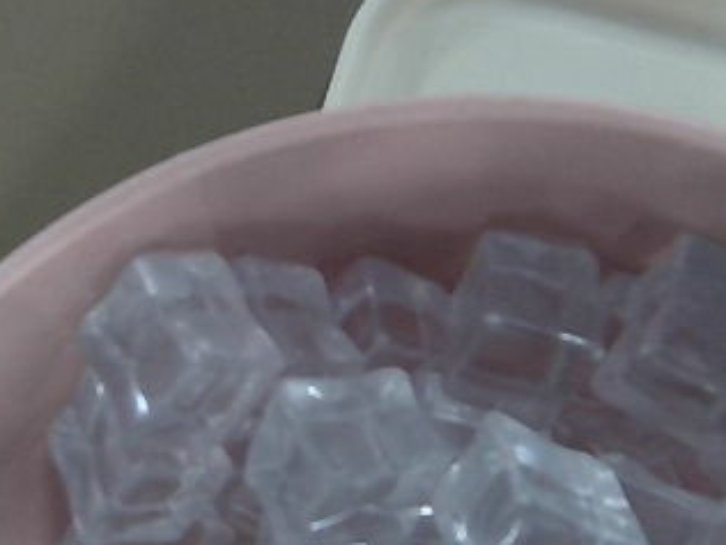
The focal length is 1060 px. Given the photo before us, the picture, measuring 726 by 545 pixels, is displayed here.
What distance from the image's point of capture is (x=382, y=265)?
0.611 feet

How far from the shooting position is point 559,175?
0.525ft

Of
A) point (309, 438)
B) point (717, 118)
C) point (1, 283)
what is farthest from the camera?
point (717, 118)

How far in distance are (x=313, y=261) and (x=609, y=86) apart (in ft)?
0.32

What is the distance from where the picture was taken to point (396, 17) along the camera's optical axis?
24.1cm

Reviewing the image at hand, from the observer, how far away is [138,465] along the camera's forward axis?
16.4 centimetres

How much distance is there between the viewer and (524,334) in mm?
176

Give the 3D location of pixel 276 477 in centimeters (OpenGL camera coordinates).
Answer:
(-1.4, -3.2, -16.7)

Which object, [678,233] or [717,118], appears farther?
[717,118]

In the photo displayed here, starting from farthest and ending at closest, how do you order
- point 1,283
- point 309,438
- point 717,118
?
point 717,118 → point 309,438 → point 1,283

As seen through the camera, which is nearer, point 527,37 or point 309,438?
point 309,438

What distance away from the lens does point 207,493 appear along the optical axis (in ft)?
0.56

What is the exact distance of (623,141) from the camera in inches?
5.87

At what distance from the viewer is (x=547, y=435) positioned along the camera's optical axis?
0.18 m

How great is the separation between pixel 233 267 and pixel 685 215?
0.228 feet

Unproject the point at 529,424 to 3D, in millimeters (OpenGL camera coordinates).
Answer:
(27, -25, -176)

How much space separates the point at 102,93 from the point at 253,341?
0.360 feet

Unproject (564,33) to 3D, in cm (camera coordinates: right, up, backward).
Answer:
(4.5, 5.4, -24.4)

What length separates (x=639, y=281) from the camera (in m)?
0.17

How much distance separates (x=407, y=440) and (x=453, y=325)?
23 mm

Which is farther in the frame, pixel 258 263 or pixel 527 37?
pixel 527 37
